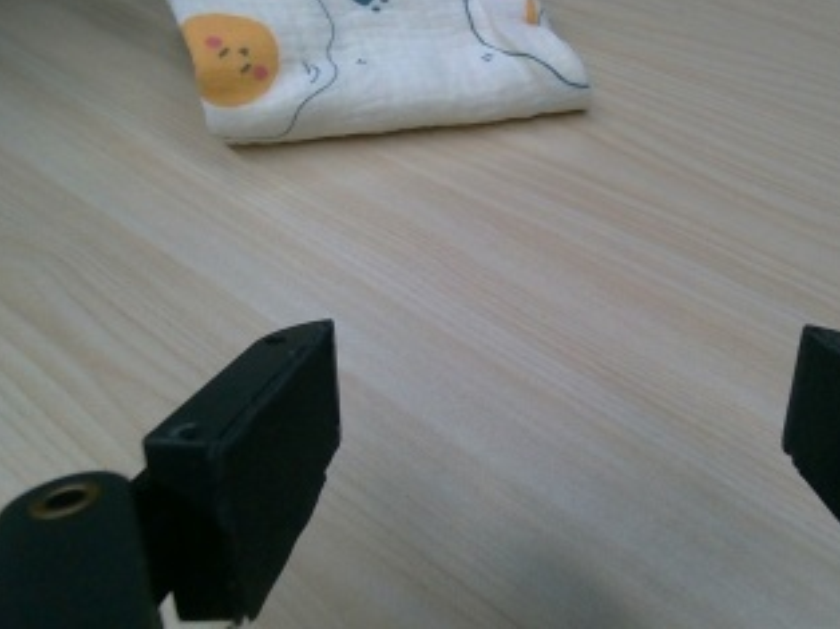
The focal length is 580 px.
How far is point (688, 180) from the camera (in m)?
0.232
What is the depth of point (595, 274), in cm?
19.6
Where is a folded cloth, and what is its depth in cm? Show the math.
Location: (381, 52)
Edges: (193, 65), (581, 65)
Apparent span = 581 - 193 = 388 px
Physical span ≈ 14.5 cm
Distance = focal length · physical span / apparent span = 580 · 14.5 / 388 = 21.7 cm
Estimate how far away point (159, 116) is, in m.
0.226
